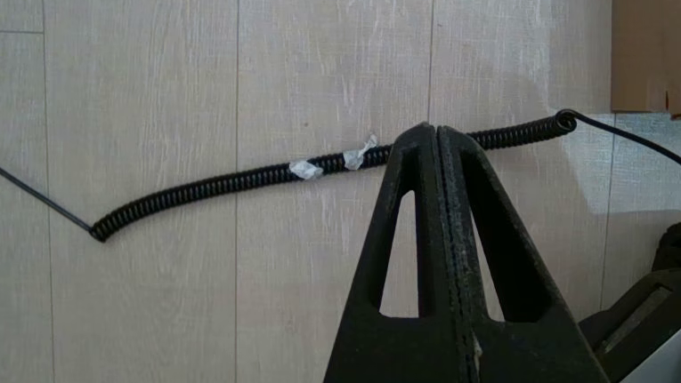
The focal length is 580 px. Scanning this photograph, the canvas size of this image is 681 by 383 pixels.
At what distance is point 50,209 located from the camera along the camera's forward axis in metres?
0.664

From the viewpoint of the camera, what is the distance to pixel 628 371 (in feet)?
1.288

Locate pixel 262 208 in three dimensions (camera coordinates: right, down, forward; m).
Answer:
(-0.086, 0.019, 0.653)

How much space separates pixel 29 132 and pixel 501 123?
513mm

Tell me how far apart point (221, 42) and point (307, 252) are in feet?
0.814

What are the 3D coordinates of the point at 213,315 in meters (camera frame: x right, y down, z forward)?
(-0.143, 0.141, 0.674)

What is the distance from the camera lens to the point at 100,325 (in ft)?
2.240

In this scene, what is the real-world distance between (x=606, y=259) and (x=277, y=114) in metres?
0.402

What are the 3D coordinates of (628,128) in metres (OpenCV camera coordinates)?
(0.319, -0.070, 0.618)

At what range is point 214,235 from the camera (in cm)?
66.0

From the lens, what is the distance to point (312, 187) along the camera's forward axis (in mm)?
647

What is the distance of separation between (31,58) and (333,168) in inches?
13.49

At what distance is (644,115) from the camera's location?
2.019ft

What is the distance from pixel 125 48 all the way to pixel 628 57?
52.7 centimetres

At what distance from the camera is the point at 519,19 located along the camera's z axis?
61.2 centimetres

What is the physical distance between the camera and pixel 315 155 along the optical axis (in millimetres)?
642

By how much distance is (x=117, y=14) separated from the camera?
628 millimetres

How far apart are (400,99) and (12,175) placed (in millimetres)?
431
